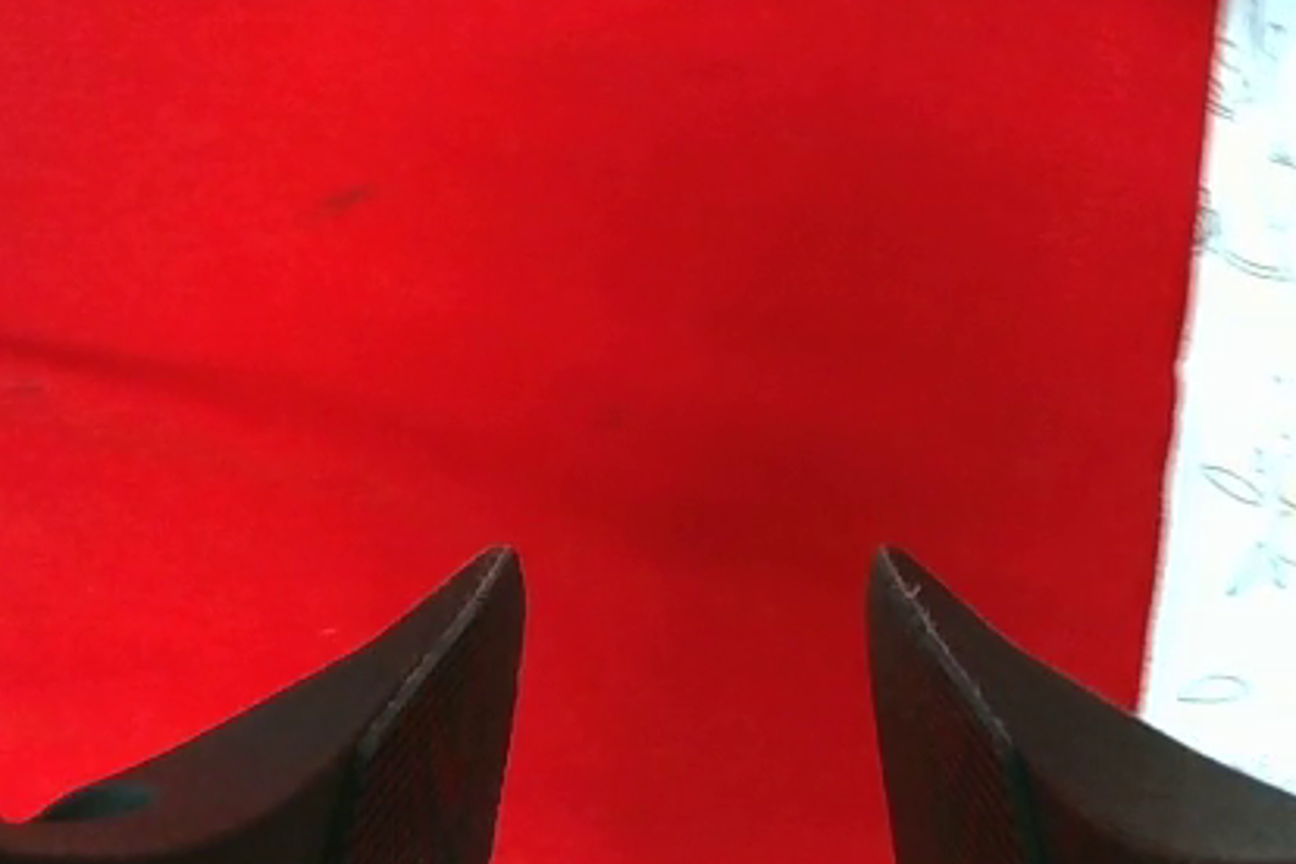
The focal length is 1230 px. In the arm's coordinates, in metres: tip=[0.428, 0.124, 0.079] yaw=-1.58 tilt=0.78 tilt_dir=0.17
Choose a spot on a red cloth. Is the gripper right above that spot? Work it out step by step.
Red cloth: pixel (286, 167)
Going straight down, the gripper lands at: (763, 487)
Offset right in the image: about -0.088 m
Offset up in the image: about 0.055 m
Image right, in the arm's axes = (cos(yaw), sin(yaw)) = (cos(-1.58), sin(-1.58)) = (-0.009, -1.000)
Image up, in the arm's axes = (-sin(yaw), cos(yaw)) = (1.000, -0.009)
Move = offset right * image right + offset up * image up = -0.088 * (-0.009, -1.000) + 0.055 * (1.000, -0.009) = (0.056, 0.088) m
Goal = tip + move = (0.428, 0.124) + (0.056, 0.088) = (0.484, 0.212) m
Distance to move = sqrt(0.056^2 + 0.088^2) = 0.104 m
Lined up (within 0.02 m)? 0.104 >= 0.02, so no
